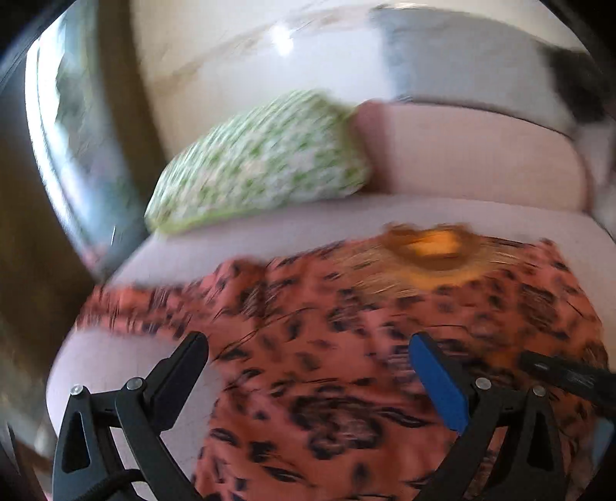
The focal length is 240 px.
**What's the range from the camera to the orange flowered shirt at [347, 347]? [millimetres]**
I'd say 203 mm.

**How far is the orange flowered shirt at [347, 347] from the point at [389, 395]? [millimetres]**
Straight line: 60 mm.

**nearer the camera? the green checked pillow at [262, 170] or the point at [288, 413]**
That would be the point at [288, 413].

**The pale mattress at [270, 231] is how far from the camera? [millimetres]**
It's roughly 445 mm from the lens.

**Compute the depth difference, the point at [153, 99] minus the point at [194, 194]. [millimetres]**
296 mm farther.

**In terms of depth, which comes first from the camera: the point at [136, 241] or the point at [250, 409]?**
Looks like the point at [250, 409].

